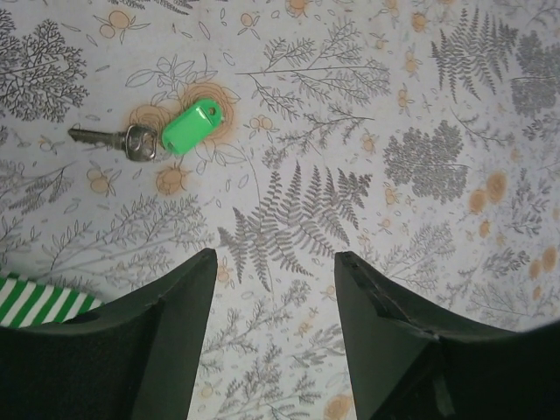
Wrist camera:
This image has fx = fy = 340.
How far ahead along the tool axis is the green key from the TCP in m? -> Approximately 0.115 m.
Does the end effector have to travel left to line up with the striped cloth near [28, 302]? Return a boolean. -> True
Is the green key positioned to the left or right of the gripper in this frame? -> Hmm, left.
